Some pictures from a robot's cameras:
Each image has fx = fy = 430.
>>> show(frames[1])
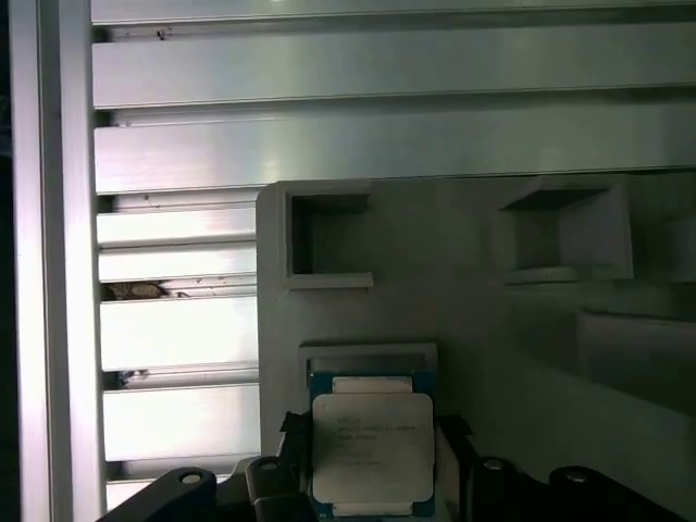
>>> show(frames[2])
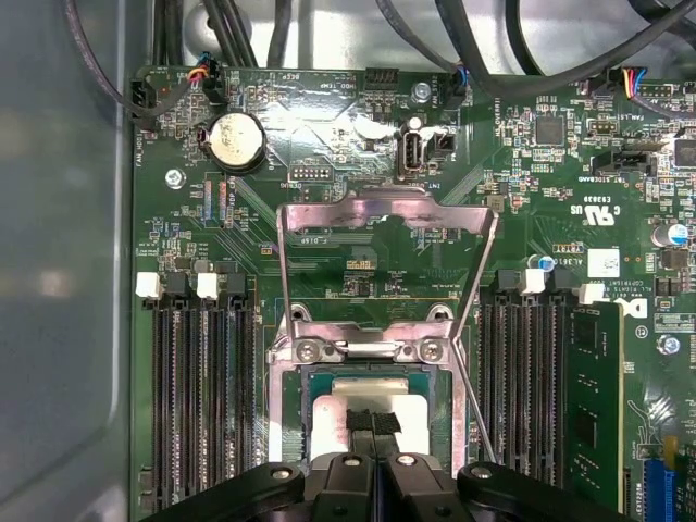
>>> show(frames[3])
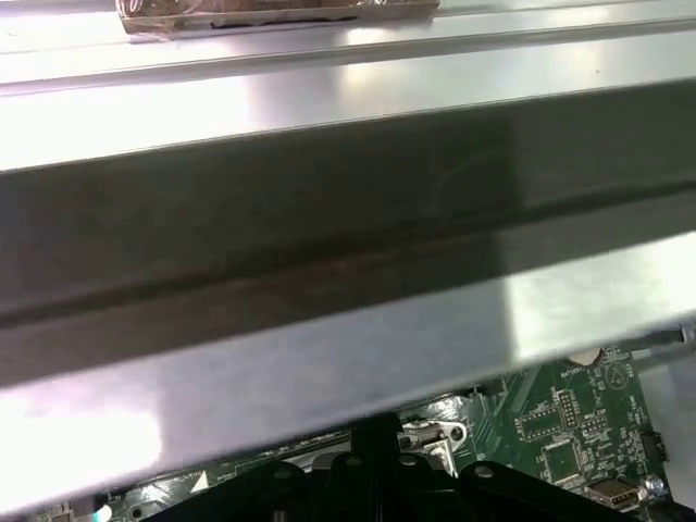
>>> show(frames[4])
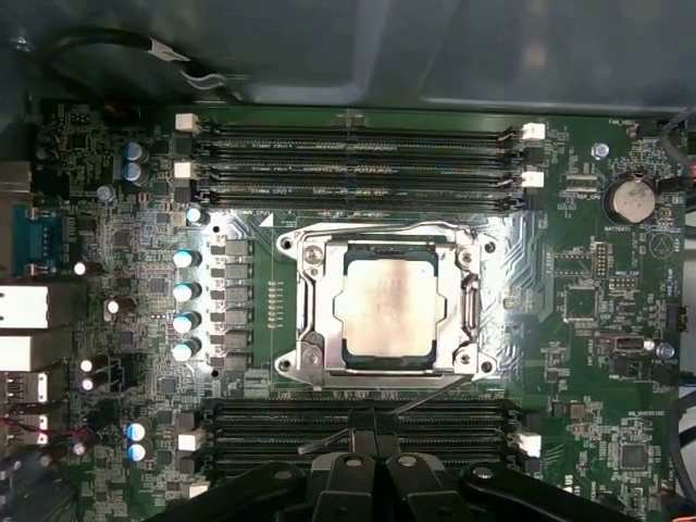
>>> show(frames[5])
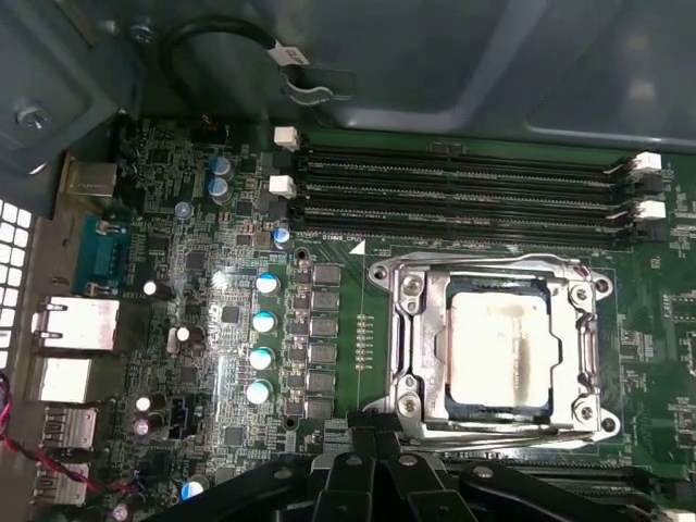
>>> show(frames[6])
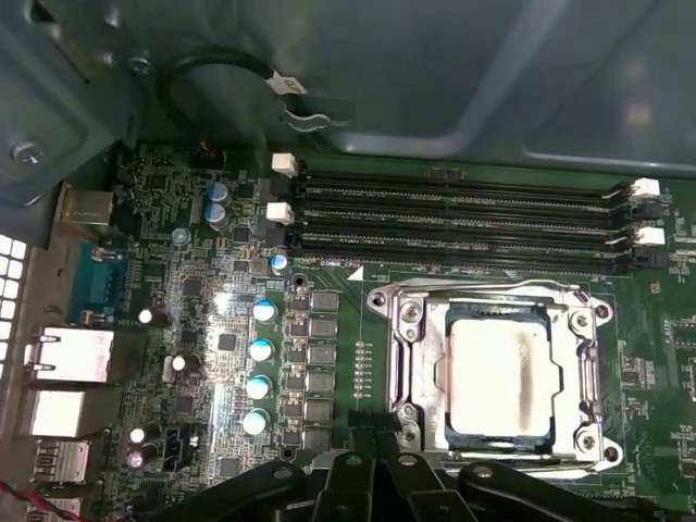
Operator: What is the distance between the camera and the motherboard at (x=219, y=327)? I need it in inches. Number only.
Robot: 6.8
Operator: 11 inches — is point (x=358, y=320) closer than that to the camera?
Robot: Yes
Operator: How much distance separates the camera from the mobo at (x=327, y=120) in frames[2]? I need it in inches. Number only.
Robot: 6.6
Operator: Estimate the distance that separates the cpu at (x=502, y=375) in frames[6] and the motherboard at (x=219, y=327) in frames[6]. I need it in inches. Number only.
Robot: 4.5
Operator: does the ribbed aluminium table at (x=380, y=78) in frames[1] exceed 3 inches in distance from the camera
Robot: Yes
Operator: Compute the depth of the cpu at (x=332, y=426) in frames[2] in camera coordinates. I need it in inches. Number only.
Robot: 6.2
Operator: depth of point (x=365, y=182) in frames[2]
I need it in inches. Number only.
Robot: 6.7
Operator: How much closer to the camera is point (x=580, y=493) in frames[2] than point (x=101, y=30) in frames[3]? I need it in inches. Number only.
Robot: 2.1
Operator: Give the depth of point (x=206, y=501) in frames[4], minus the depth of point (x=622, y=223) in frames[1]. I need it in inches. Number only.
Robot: -2.4
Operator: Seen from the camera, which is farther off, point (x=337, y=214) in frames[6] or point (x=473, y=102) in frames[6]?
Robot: point (x=337, y=214) in frames[6]
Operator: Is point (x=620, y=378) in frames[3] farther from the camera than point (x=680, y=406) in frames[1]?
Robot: Yes
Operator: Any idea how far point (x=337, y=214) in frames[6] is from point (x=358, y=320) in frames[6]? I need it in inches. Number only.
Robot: 1.8
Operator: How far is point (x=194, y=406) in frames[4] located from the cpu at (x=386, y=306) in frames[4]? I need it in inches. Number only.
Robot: 4.0
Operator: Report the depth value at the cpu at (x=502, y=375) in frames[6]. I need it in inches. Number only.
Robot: 6.6
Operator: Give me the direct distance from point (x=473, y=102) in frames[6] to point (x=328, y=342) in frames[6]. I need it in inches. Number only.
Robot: 4.2
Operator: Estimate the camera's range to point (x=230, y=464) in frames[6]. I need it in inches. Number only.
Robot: 6.4
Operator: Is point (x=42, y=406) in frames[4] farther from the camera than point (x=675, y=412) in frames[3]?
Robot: No
